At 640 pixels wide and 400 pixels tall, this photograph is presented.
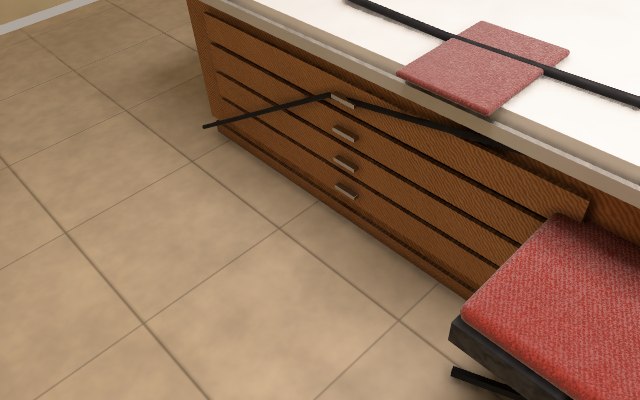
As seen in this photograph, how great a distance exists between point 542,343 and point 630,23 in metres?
0.92

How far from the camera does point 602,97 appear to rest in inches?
46.82

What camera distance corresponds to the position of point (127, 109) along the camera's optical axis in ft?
9.00

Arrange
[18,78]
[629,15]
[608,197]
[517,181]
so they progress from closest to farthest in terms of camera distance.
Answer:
[608,197] < [517,181] < [629,15] < [18,78]

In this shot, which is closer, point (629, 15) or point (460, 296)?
point (629, 15)

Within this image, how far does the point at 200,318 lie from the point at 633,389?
127.1cm

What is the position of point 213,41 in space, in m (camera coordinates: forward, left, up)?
(2.182, 0.432, 0.643)

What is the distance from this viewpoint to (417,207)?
5.650 ft

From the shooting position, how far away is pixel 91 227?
2137 millimetres

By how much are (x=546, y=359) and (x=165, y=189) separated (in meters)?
1.69

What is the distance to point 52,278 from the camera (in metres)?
1.96

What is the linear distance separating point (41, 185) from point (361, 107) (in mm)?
1524

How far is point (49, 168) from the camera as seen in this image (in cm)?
242.4

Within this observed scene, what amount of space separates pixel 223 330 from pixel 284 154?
2.518 feet

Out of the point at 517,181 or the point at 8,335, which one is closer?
the point at 517,181

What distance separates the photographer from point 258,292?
6.118ft

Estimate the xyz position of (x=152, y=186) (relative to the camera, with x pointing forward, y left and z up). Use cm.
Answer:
(229.9, 71.6, 5.8)

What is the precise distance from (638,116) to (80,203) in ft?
6.61

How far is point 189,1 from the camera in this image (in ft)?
7.08

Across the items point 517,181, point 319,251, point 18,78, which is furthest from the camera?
point 18,78

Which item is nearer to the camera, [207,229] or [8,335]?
[8,335]

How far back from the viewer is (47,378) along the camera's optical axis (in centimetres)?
166.6

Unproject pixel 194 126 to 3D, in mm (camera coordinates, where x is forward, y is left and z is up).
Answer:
(2605, 608, 356)
